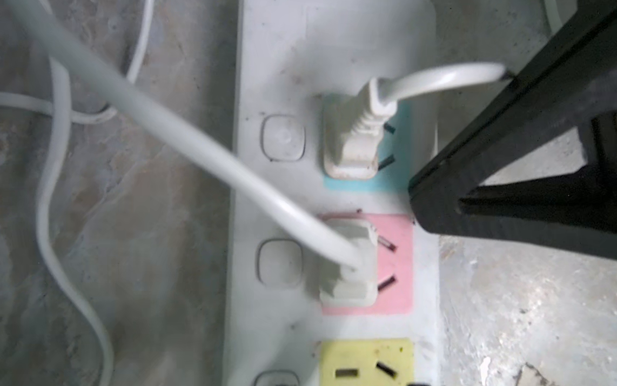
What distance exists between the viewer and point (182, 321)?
15.4cm

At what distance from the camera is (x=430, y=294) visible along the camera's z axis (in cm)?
13.2

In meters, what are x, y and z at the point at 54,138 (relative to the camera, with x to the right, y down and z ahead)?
(-0.098, -0.020, 0.156)

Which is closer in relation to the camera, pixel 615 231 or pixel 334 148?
pixel 615 231

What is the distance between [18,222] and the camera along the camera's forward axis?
0.511 feet

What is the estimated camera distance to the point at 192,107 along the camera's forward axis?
0.163 meters

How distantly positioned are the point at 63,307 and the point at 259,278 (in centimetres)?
8.1

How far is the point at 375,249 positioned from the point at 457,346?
7.5cm

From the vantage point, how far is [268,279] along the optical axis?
5.11 inches

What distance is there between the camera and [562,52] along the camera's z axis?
0.305ft

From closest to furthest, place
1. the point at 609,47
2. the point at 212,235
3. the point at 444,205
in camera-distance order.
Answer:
the point at 609,47, the point at 444,205, the point at 212,235

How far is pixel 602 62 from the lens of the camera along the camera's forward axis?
0.078 metres

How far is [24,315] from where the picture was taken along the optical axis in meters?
0.152

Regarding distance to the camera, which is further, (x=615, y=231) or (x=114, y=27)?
(x=114, y=27)

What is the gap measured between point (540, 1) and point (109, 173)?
0.717 ft

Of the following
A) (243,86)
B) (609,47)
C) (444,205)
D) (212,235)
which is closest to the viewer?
(609,47)

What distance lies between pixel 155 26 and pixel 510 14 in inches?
6.64

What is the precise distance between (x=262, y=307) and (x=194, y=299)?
4.0cm

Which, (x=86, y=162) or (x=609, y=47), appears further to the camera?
(x=86, y=162)

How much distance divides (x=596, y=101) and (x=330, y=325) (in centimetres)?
10.2

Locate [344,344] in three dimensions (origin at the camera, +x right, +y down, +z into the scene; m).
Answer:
(0.014, 0.050, 0.128)

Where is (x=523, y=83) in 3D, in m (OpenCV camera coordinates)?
(0.064, -0.030, 0.100)

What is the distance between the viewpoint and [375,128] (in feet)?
0.379
